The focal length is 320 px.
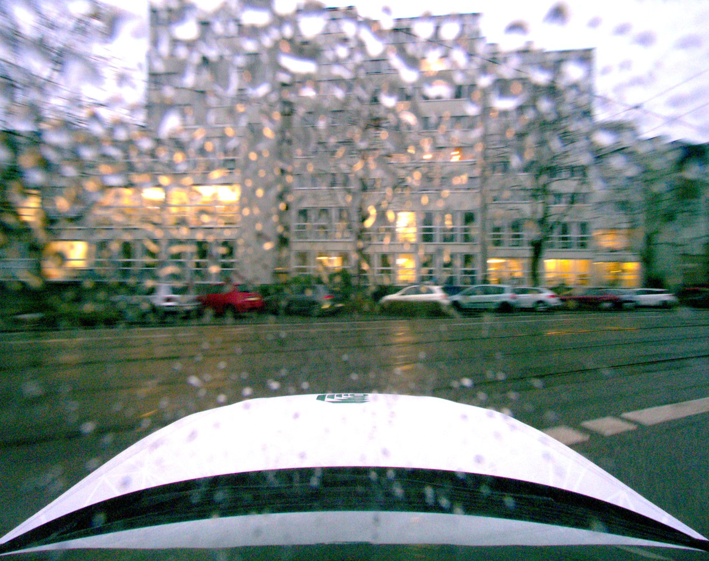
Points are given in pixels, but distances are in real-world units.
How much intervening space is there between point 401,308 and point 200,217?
18.1 metres

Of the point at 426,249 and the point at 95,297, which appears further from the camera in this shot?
the point at 426,249

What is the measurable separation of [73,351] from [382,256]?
29.3m

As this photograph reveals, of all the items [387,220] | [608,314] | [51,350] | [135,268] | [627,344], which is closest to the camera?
[51,350]

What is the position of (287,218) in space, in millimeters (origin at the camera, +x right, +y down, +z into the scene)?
(-6135, -5546, 28368)

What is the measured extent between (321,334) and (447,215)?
25493 millimetres

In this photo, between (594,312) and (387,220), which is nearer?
(594,312)

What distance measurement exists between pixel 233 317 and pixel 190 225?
11314mm

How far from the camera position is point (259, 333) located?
8632 millimetres

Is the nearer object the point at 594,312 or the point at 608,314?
the point at 608,314

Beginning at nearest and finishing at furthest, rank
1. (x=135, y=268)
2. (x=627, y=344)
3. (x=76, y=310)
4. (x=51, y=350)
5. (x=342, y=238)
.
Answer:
(x=51, y=350) → (x=627, y=344) → (x=76, y=310) → (x=135, y=268) → (x=342, y=238)

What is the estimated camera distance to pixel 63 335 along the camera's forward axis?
26.8 ft

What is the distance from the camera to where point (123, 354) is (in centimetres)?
598

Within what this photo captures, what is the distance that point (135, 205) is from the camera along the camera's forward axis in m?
20.9

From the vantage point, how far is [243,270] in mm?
20701

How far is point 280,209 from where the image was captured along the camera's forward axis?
31470 millimetres

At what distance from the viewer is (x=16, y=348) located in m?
6.24

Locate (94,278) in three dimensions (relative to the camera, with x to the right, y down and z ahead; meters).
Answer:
(-18.35, -0.18, 21.47)

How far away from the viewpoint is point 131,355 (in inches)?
232

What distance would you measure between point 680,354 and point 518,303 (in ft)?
35.5

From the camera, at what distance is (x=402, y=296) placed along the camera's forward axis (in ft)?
58.0

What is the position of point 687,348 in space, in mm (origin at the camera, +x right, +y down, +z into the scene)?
(7765, 1569, 7919)

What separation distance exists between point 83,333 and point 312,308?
8.07 metres
